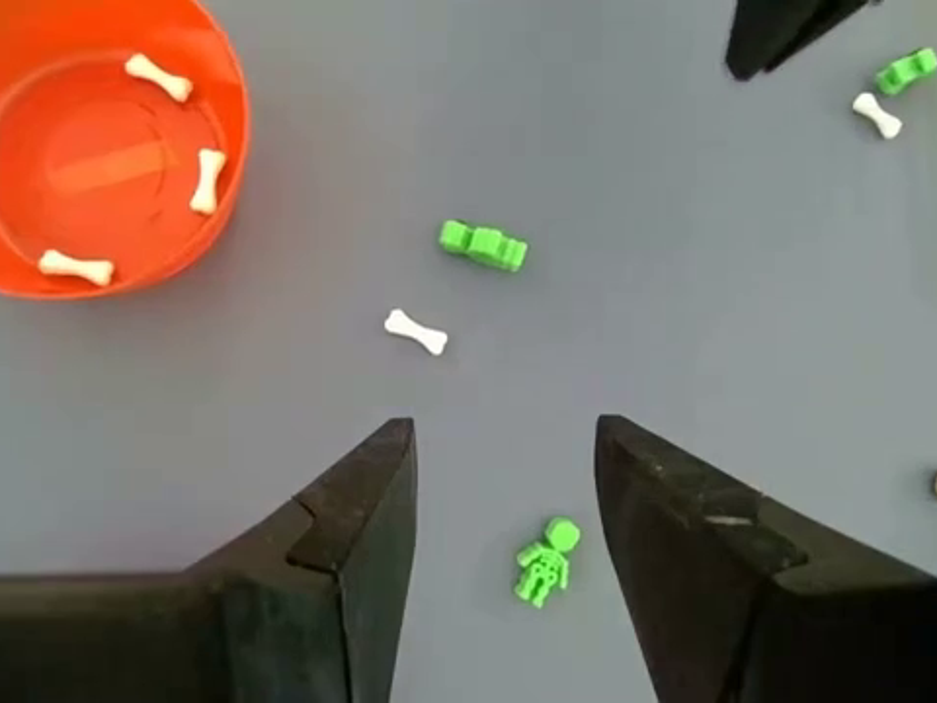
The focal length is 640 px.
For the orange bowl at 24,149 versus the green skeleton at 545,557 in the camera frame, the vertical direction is up.
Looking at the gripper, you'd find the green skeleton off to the right in this shot.
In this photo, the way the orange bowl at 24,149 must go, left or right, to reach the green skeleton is right.
